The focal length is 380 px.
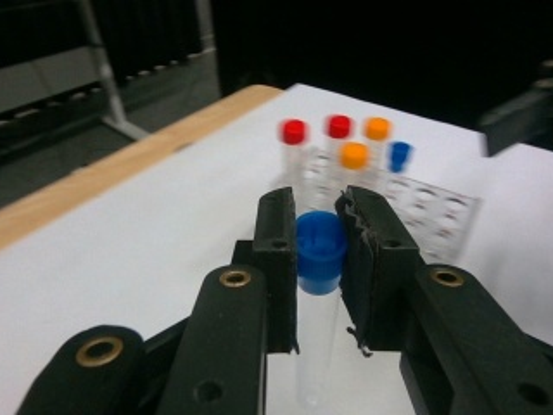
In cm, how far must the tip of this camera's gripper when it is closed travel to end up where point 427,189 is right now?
23.0

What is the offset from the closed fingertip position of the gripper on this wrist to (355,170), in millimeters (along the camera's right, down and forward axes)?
(44, -34, 151)

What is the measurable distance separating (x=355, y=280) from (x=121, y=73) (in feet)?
8.01

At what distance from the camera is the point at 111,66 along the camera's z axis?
213.4cm

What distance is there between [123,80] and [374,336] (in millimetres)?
2454

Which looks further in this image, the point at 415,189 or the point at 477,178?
the point at 477,178

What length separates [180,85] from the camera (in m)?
2.24

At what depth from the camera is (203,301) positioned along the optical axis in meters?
0.06

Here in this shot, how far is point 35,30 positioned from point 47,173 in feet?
2.24

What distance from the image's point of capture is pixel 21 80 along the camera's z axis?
1.48m

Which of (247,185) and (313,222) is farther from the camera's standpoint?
(247,185)

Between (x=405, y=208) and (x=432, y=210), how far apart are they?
0.84 inches

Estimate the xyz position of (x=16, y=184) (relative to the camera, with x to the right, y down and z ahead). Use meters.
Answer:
(-1.031, -0.092, 1.499)

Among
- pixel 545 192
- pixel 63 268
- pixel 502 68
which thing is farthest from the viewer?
pixel 502 68

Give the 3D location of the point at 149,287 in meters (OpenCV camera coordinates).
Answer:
(-0.110, 0.070, 0.326)

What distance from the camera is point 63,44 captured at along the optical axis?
5.933 ft

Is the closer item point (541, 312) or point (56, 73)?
point (541, 312)

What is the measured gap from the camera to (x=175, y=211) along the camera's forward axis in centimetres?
40.4

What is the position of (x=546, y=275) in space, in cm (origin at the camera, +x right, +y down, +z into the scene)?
(24.0, 6.1, 32.6)

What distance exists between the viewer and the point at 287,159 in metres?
0.29

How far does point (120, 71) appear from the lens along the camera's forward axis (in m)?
2.19

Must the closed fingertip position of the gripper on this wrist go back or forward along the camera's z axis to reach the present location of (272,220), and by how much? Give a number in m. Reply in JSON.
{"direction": "back", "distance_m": 0.028}

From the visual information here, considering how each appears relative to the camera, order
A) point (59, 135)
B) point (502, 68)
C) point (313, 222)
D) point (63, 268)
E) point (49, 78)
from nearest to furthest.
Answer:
point (313, 222) → point (63, 268) → point (502, 68) → point (49, 78) → point (59, 135)

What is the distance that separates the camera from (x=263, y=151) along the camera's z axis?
1.628 feet

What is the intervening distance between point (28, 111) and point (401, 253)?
7.579 ft

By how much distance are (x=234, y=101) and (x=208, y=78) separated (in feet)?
5.89

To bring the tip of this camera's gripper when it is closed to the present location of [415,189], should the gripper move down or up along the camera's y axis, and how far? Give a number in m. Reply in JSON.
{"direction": "up", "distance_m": 0.023}
